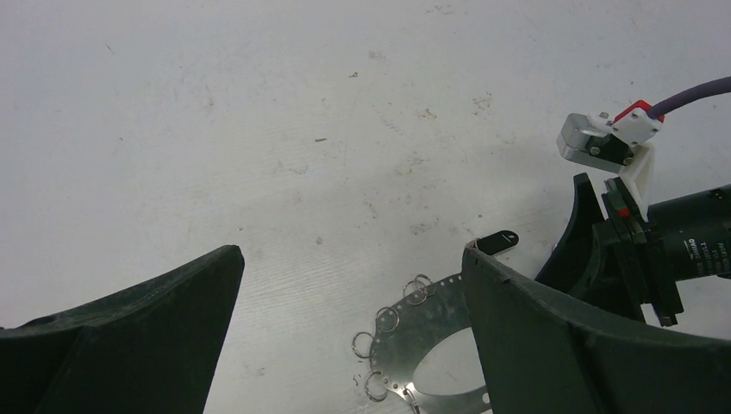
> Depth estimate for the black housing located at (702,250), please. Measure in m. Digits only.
0.241
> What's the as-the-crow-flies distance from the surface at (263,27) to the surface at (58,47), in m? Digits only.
0.224
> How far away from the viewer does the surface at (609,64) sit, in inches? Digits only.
18.4
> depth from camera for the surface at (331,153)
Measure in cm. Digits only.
39.4
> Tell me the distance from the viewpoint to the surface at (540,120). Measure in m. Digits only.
0.431
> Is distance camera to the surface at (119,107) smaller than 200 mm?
no
